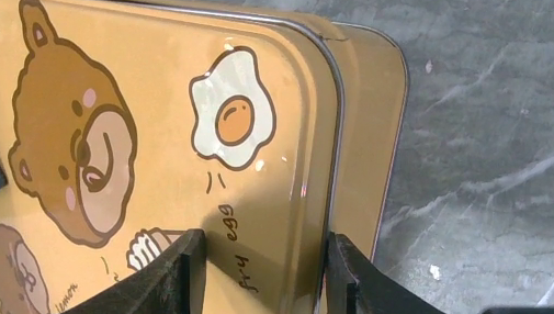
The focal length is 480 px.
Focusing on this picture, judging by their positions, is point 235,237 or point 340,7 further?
point 340,7

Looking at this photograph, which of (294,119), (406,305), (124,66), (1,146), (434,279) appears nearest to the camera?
(406,305)

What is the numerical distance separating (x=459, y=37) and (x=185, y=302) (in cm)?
12.6

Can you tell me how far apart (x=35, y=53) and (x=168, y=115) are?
6.8cm

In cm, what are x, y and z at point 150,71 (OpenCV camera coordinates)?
(-3.6, -2.4, 13.9)

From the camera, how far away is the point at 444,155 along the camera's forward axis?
16.8cm

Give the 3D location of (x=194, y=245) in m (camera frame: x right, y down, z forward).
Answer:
(-0.022, 0.024, 0.127)

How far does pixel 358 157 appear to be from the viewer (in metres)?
0.142

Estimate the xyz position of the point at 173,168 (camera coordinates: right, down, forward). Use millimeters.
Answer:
(-31, 4, 144)

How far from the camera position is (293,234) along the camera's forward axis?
123 millimetres

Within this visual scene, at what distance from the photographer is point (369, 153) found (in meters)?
0.150

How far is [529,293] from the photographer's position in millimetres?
159

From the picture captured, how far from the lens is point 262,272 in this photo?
132 mm

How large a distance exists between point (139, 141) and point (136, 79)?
0.75 inches

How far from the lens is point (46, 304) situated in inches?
8.20

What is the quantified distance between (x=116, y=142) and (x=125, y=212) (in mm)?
24

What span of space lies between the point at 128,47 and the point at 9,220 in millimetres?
118

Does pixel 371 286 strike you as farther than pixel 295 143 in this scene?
No

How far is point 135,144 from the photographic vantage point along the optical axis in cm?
15.1

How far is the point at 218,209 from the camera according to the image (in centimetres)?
13.6

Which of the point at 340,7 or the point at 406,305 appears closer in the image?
the point at 406,305

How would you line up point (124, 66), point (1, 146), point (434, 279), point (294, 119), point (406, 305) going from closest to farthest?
1. point (406, 305)
2. point (294, 119)
3. point (124, 66)
4. point (434, 279)
5. point (1, 146)
